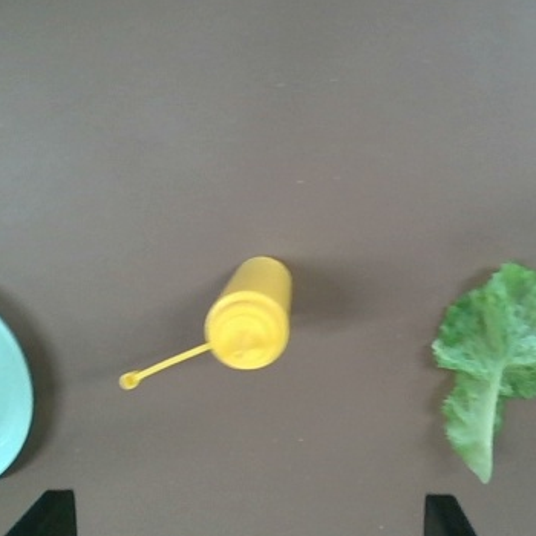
(1) From the camera's view, which of the two is not the leftmost: the yellow squeeze bottle @ (248, 326) or the lettuce leaf?
Solution: The lettuce leaf.
(2) Suppose the lettuce leaf is slid to the left in the camera's view while the gripper stays still. Relative to the gripper, is the lettuce leaf moving away from it or toward it?
Solution: Toward it.
